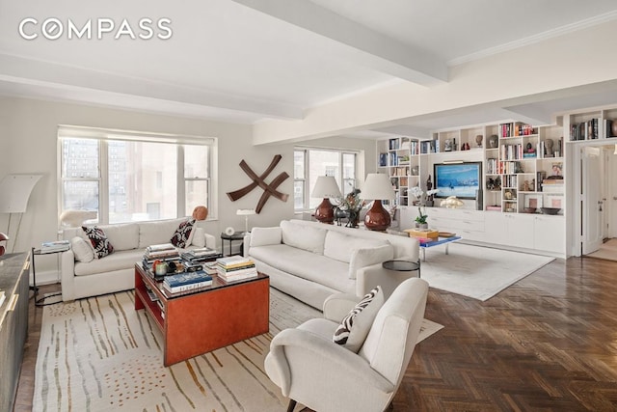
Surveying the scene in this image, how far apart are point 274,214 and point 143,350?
4432mm

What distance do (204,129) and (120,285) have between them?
119 inches

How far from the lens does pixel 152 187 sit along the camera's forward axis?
568 cm

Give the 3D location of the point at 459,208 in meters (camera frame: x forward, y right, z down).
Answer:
(7.48, 3.38, 0.06)

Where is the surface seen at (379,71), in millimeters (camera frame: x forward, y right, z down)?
(3350, 710, -1344)

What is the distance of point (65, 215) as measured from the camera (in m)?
4.57

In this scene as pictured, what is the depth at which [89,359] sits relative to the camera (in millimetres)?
2576

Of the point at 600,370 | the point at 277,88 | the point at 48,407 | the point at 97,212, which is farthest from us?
the point at 97,212

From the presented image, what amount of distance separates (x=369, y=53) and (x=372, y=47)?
6 centimetres

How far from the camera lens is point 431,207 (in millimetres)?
7891

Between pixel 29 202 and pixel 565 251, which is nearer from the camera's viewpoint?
pixel 29 202

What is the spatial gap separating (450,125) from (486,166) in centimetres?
114

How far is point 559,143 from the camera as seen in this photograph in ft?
20.2

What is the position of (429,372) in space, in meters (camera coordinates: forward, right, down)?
(2.39, 0.86, 1.19)

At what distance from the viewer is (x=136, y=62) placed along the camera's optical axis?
132 inches

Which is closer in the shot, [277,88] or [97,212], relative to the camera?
[277,88]

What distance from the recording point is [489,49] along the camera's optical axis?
3031 mm

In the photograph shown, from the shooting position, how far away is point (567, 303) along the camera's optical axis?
3727 millimetres

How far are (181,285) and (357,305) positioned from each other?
4.62 ft

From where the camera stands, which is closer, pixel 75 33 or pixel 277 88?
pixel 75 33

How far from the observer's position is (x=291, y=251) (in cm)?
445

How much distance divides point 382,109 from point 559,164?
4.37 meters

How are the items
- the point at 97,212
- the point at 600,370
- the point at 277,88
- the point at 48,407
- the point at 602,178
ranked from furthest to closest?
the point at 602,178
the point at 97,212
the point at 277,88
the point at 600,370
the point at 48,407
